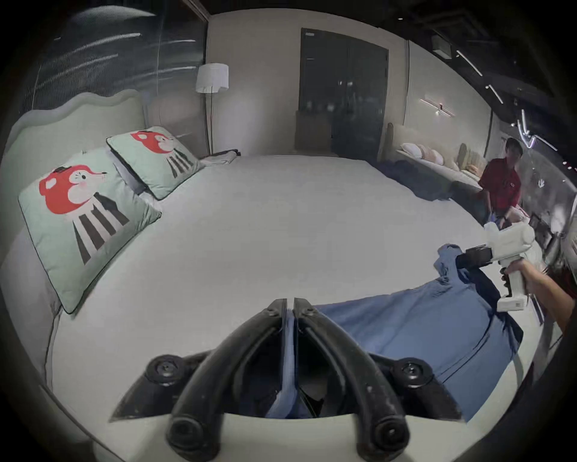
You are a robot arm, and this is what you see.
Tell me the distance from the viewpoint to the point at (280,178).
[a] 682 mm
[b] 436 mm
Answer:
a
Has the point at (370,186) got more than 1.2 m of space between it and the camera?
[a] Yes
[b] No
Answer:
b
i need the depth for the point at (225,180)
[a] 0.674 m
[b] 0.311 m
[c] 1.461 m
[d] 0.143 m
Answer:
a
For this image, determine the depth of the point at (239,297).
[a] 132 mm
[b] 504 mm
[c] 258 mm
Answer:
c
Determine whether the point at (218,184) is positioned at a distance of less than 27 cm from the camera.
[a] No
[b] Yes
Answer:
a
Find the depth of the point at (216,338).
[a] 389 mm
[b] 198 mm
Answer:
b
